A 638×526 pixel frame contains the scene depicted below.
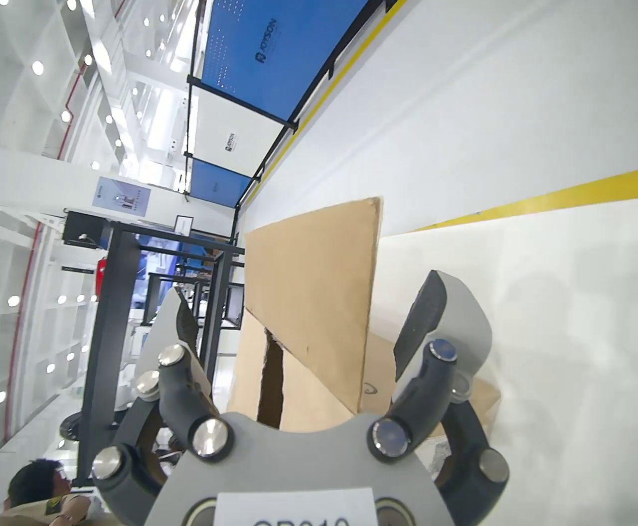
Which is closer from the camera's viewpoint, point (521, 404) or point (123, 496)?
point (123, 496)

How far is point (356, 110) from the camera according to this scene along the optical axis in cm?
168.9

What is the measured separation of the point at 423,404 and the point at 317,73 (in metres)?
2.72

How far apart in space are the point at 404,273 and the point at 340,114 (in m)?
2.00

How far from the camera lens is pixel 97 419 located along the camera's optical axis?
0.72 m

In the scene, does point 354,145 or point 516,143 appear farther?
point 354,145

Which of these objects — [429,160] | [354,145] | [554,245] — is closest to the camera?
[554,245]

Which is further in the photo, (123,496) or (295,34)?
(295,34)

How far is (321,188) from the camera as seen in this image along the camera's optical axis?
1.99m

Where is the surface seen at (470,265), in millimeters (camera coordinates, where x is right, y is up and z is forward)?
(169, 0, 243)

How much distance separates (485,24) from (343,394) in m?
1.47

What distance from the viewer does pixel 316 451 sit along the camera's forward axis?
5.9cm

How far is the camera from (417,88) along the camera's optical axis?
1.18 metres

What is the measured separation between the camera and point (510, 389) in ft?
0.64

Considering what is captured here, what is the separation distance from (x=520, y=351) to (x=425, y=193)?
3.348 feet

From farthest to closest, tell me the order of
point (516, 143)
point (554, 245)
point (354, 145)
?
point (354, 145), point (516, 143), point (554, 245)

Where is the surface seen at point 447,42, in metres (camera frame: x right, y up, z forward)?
(0.668, 1.057, 1.028)

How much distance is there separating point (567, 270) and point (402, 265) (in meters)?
0.17

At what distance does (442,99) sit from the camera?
3.388 feet

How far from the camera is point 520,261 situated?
203mm

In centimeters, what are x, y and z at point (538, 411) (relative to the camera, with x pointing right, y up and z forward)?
(18.2, -11.3, 17.4)

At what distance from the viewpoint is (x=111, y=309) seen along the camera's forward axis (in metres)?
0.74

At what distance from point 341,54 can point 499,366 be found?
267.3 cm
